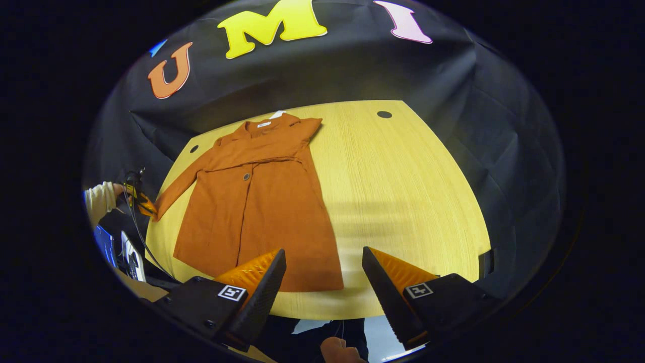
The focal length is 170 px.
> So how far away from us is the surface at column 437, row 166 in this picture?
Close to 346 millimeters.
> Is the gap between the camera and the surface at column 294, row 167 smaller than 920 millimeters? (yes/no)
yes
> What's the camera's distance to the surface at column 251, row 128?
Its depth is about 553 millimeters.
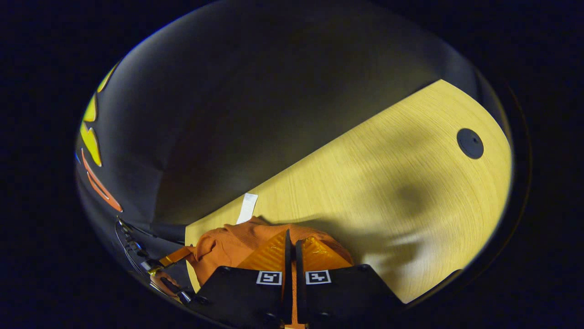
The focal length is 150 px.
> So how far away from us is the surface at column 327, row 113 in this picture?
Close to 181 millimeters.
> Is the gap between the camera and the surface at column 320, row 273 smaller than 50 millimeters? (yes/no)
no
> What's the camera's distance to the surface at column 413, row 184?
Its depth is about 127 millimeters.
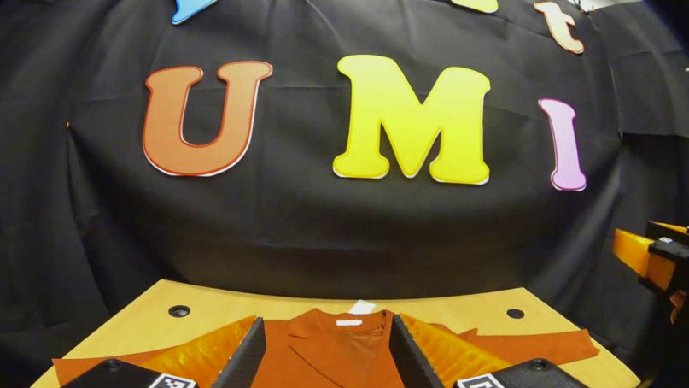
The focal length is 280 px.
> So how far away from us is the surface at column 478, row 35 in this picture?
Close to 547 millimeters.
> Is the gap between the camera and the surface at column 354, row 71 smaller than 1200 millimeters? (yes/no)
yes
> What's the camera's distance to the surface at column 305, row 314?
Its depth is about 514 millimeters.
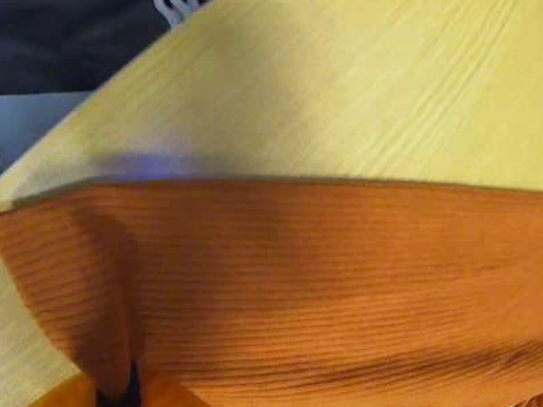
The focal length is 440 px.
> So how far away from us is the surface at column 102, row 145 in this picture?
Close to 127 millimeters.
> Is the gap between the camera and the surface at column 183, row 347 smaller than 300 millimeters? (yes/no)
yes
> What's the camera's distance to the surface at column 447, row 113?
Its depth is about 177 millimeters.
